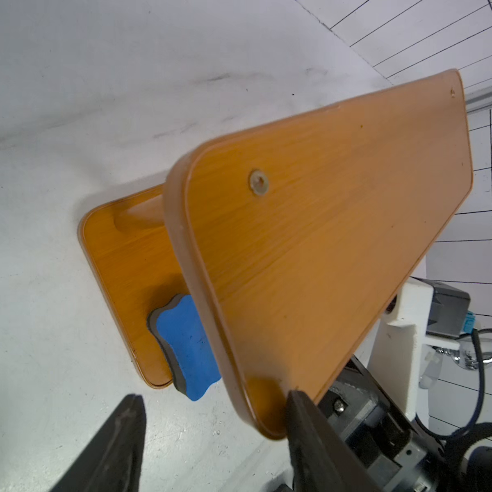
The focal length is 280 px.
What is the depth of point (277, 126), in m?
0.096
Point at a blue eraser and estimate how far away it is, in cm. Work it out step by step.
Location: (173, 322)
Opposite edges: (166, 304), (205, 391)
Size in pixels = √((205 − 166)² + (391 − 304)²) = 95 px
Actual size ≈ 7.0 cm
Distance from the camera = focal length × actual size / size in pixels = 280 × 7.0 / 95 = 20.6 cm
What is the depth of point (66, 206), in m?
0.185
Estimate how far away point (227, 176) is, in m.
0.082
